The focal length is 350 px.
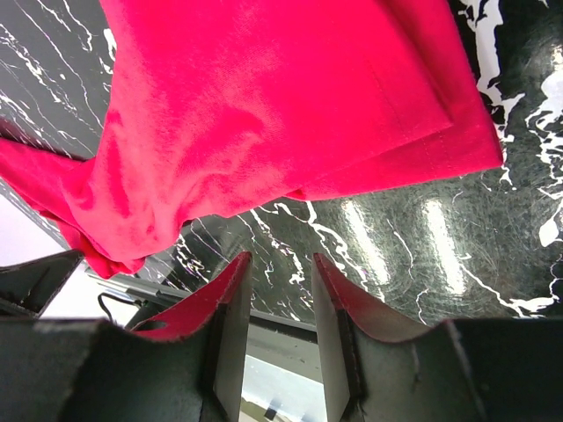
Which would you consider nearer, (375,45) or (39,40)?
(375,45)

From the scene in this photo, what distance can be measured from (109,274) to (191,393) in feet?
1.631

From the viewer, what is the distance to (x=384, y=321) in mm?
76

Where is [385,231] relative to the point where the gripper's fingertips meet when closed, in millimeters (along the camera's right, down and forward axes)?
(59, -10, 46)

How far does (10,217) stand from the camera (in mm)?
704

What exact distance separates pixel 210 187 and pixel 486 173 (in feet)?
0.470

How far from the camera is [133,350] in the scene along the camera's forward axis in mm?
42

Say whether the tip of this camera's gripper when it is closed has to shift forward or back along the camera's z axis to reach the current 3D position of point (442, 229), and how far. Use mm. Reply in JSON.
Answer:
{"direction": "forward", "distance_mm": 24}

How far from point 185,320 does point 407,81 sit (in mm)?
97

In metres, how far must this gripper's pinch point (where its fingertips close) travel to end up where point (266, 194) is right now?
0.049

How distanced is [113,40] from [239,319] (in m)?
0.180

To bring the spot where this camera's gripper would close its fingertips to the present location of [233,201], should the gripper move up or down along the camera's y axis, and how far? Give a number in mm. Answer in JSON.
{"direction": "up", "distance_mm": 27}

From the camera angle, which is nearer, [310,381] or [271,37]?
[271,37]

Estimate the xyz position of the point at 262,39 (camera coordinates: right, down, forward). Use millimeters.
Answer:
(-9, -67, 131)

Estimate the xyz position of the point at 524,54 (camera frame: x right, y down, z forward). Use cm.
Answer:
(7.4, -5.0, 10.6)

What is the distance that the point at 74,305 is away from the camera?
0.811 m

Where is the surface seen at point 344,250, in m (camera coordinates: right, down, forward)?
(0.039, 0.023, 0.228)

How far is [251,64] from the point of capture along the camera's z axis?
0.141 metres

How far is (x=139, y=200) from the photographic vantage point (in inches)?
11.03

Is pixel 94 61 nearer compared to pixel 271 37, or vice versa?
pixel 271 37

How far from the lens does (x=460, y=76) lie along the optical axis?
0.106m

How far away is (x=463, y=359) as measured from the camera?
0.104 ft

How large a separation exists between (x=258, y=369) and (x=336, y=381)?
23.50 inches

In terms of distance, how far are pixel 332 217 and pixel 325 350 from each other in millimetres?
114

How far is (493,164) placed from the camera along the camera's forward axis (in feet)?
0.393

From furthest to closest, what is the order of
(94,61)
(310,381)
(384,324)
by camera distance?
(310,381), (94,61), (384,324)

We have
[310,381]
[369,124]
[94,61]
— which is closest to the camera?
[369,124]
